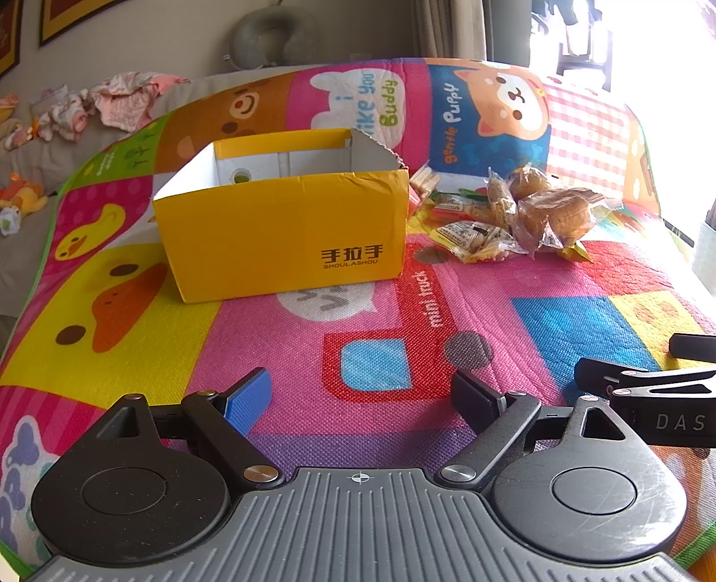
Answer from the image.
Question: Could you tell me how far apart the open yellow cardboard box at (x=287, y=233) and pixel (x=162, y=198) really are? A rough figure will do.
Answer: 0.08 meters.

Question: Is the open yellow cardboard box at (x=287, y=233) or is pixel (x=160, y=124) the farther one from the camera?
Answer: Pixel (x=160, y=124).

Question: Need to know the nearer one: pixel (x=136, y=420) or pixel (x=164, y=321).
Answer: Pixel (x=136, y=420).

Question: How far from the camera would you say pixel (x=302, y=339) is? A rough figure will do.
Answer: 0.18 meters.

